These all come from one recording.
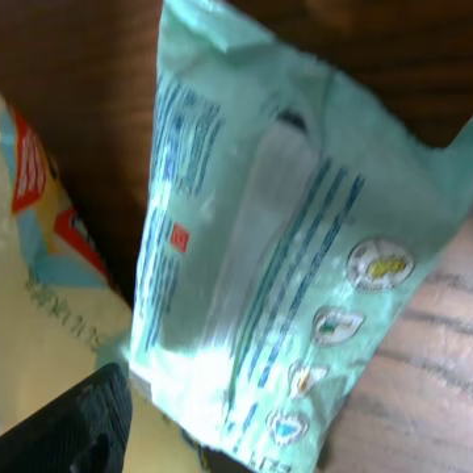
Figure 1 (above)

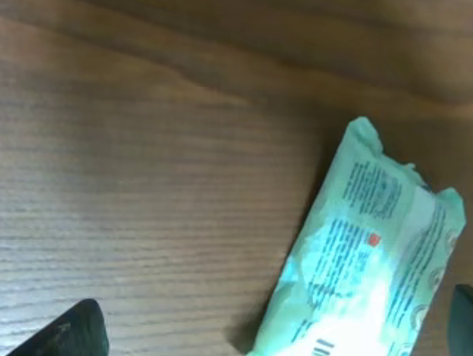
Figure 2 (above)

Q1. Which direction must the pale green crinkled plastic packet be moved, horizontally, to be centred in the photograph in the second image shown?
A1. left

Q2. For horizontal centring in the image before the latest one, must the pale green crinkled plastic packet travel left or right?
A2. left

